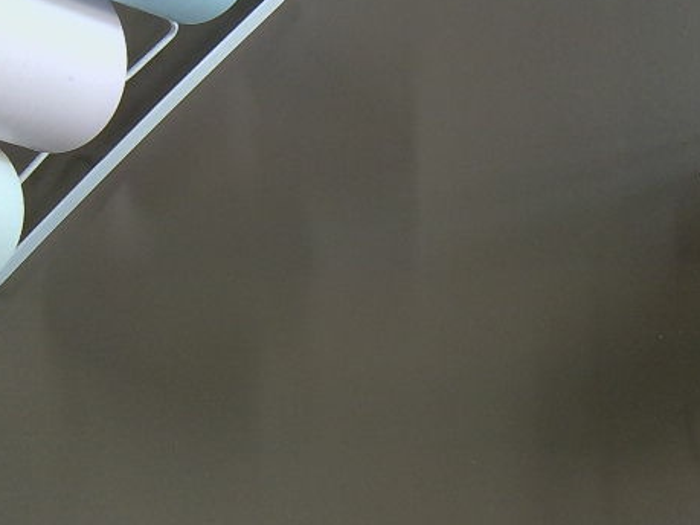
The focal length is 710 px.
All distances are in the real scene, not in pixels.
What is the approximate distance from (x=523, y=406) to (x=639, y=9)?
0.732ft

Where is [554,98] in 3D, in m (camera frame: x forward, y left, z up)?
(0.383, -0.110, 0.088)

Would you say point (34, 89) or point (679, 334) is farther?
point (679, 334)

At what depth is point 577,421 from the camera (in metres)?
0.36

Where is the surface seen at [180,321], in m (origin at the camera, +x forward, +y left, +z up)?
(0.381, 0.090, -0.031)

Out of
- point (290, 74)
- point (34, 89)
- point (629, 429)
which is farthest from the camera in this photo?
point (290, 74)

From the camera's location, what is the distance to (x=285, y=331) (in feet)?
1.24

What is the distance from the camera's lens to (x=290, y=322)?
14.87 inches

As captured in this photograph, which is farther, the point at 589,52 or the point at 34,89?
the point at 589,52

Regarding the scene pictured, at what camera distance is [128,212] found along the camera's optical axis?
15.28 inches

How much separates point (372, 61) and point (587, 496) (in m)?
0.26

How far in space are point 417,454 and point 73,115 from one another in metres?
0.23

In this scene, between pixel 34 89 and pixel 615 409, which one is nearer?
pixel 34 89

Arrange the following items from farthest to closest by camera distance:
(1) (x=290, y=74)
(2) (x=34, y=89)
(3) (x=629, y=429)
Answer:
1. (1) (x=290, y=74)
2. (3) (x=629, y=429)
3. (2) (x=34, y=89)

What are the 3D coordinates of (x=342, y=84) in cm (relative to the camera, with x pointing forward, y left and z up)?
(39.0, 0.4, 9.6)

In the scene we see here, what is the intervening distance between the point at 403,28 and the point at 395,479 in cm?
24.2

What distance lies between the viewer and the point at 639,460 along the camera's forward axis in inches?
14.23

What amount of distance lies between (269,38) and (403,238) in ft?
0.43

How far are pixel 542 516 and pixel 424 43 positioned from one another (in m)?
0.26

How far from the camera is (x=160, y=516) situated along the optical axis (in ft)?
1.22

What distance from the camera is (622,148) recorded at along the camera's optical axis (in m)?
0.38

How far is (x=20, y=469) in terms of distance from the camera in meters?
0.38

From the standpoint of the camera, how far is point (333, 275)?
1.244 feet
